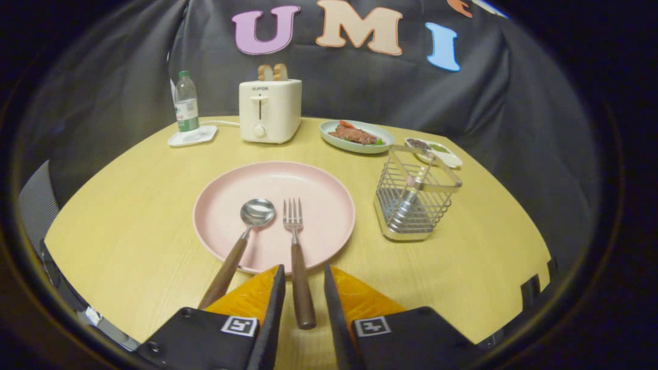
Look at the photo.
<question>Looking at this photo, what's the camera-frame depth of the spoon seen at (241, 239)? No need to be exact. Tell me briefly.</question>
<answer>Looks like 7 in.</answer>
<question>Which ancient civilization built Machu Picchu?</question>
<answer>The Inca civilization built Machu Picchu.</answer>
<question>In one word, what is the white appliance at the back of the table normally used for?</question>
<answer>Toasting</answer>
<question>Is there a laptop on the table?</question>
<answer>No, there isn't.</answer>
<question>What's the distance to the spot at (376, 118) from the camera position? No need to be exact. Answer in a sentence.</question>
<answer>It's 32 in away.</answer>
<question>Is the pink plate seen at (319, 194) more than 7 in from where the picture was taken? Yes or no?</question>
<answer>Yes</answer>
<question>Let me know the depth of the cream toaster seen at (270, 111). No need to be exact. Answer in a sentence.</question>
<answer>It's about 15 in away.</answer>
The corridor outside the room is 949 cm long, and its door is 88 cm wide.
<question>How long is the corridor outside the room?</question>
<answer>The corridor is 949 cm long.</answer>
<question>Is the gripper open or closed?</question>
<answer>The gripper is open.</answer>
